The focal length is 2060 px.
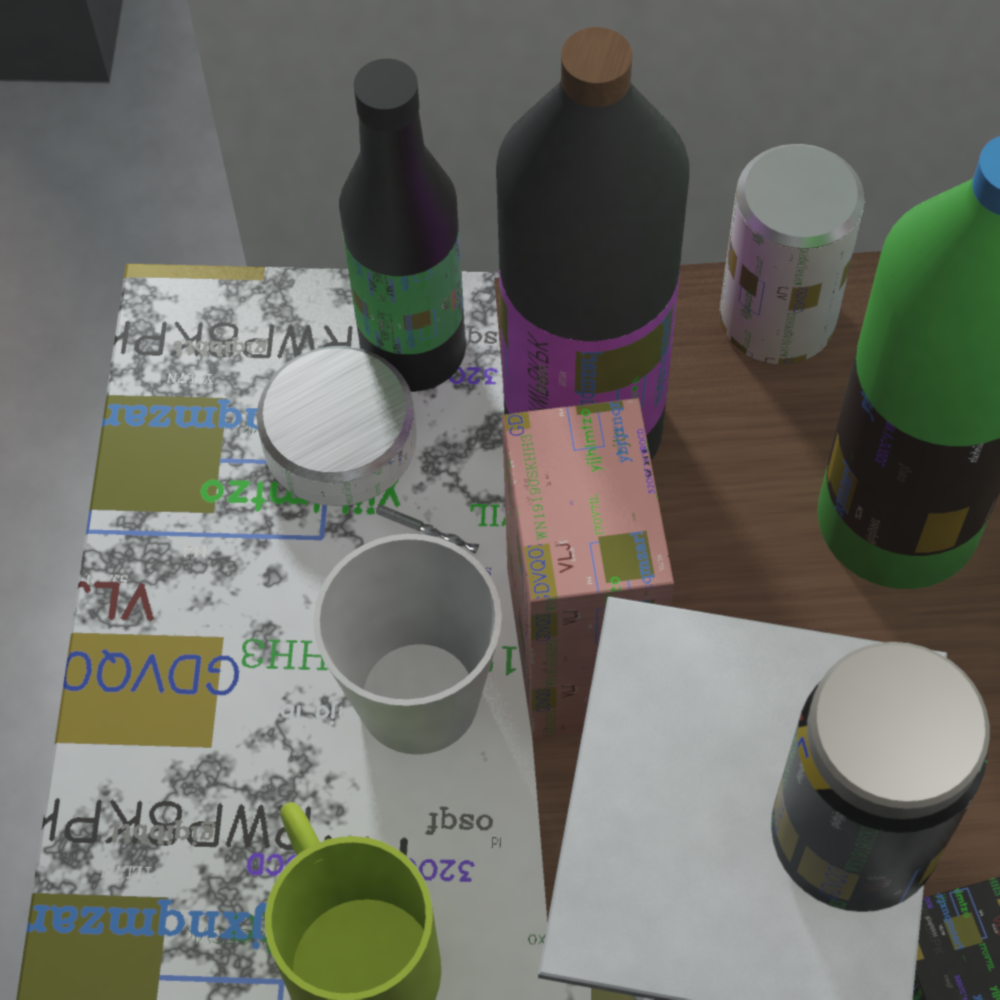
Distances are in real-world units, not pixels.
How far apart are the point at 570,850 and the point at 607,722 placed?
2.26 inches

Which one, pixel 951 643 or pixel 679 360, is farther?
pixel 679 360

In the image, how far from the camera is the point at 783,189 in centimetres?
106.5

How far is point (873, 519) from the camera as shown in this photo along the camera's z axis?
1040mm

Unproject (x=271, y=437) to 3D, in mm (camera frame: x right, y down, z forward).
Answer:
(-122, -33, 1103)

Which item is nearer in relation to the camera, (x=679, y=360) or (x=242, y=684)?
(x=242, y=684)

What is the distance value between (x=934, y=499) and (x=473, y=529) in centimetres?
25.2

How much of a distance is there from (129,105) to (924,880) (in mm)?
1743

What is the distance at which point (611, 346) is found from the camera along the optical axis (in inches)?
39.04

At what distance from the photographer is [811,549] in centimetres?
110.5

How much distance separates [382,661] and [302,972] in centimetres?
16.7

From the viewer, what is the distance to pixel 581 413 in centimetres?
95.3

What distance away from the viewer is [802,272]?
107.2 centimetres

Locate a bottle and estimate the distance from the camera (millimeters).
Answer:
[590,239], 915 millimeters

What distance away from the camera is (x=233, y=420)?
3.768ft

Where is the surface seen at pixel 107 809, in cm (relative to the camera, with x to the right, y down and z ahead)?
(-19.8, 15.6, 104.4)

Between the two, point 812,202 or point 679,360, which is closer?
point 812,202

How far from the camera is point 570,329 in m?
0.978
